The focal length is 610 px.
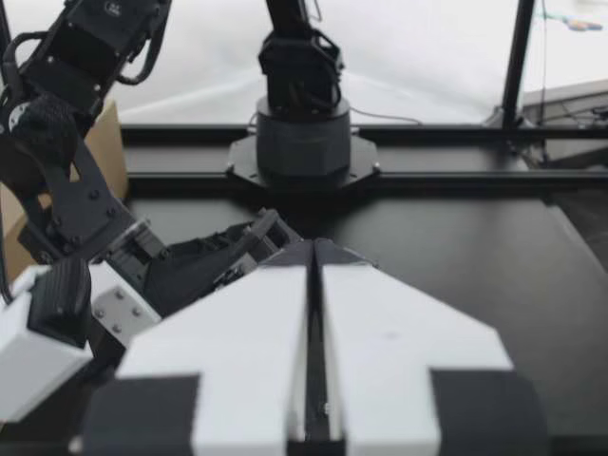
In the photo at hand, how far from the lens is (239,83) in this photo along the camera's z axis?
1054mm

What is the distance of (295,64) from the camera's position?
2.145 ft

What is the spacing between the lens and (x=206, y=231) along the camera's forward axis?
680 millimetres

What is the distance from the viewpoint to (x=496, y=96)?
96.0 centimetres

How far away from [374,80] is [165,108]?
0.362m

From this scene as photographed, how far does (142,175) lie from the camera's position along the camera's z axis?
2.509 ft

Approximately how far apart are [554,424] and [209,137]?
0.624 m

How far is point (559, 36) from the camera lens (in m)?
1.364

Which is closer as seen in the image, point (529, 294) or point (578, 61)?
point (529, 294)

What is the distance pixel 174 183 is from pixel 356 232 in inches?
9.70

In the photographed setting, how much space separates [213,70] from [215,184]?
1.119 feet

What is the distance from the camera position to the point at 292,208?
0.723 meters

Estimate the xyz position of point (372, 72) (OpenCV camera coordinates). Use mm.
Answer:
(87, -266, 1058)

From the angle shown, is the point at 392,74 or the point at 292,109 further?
the point at 392,74

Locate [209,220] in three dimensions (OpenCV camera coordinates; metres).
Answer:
(-0.131, -0.005, 0.699)

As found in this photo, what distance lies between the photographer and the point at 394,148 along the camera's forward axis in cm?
87.2

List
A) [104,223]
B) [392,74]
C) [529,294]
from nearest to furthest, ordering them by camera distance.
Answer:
[104,223] < [529,294] < [392,74]

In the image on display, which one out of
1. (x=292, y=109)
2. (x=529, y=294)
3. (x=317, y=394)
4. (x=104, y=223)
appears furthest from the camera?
(x=292, y=109)

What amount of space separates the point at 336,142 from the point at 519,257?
0.827ft

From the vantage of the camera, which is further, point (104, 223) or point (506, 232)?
point (506, 232)

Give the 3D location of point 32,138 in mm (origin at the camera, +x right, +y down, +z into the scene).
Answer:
(-149, -45, 311)

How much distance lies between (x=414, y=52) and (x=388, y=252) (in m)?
0.484

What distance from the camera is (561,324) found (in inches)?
21.56
